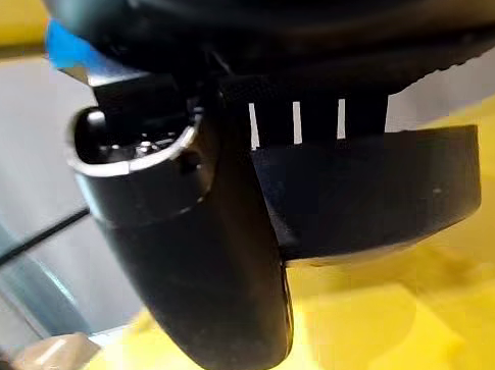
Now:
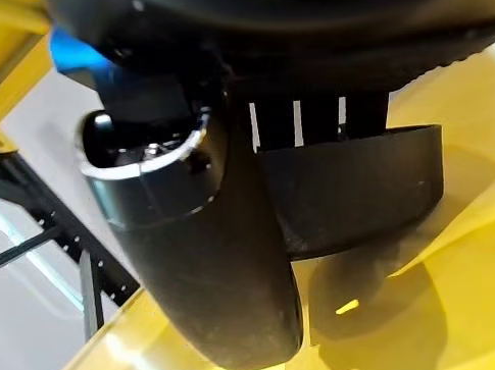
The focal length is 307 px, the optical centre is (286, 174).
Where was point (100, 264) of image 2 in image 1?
hidden
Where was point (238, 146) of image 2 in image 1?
on the gripper
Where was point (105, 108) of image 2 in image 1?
on the gripper
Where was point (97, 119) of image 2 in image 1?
on the gripper
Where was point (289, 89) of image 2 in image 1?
on the gripper
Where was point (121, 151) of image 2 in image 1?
on the gripper
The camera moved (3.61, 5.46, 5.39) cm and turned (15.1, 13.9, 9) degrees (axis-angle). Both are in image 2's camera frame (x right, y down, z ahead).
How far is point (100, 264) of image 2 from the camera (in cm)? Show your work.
Same point in image 1: hidden, so can't triangulate
Depth ≈ 53.7 cm
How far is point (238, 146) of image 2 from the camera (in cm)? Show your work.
Same point in image 1: it moves with the camera, so can't triangulate
Depth ≈ 6.3 cm
